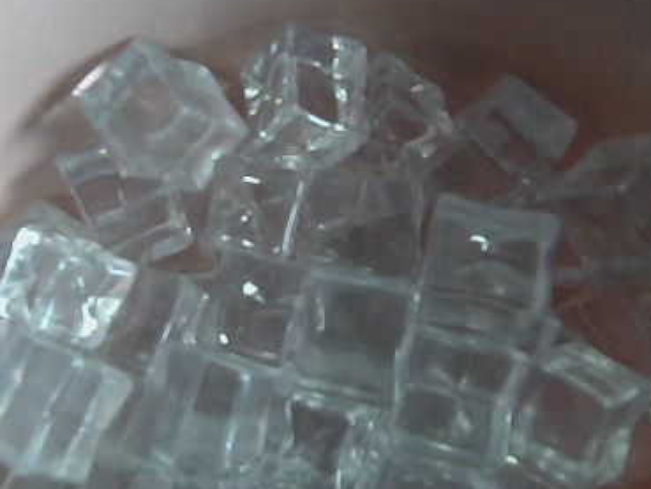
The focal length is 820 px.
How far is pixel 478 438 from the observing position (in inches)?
6.42

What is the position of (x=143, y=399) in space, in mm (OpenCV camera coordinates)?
(-37, 31, 163)

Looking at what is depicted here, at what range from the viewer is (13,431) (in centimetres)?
15.8

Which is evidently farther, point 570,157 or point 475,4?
point 570,157

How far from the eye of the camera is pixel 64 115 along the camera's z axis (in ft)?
0.544

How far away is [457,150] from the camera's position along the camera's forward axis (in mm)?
170

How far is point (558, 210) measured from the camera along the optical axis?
0.166m

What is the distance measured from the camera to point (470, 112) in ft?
0.569

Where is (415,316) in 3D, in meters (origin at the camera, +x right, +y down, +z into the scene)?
(0.018, 0.014, 0.161)

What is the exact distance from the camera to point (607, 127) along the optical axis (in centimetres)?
16.6

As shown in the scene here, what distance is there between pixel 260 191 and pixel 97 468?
2.57 inches

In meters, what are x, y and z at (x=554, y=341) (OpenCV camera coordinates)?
(0.046, 0.020, 0.168)

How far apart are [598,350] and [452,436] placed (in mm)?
35

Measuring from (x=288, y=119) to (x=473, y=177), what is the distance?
4.0 cm

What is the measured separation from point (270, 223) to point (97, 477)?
0.063 metres

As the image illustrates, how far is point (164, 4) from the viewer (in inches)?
5.81

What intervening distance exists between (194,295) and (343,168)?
0.040 metres

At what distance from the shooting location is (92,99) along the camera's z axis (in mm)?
161

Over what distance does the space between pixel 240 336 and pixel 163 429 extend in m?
0.025
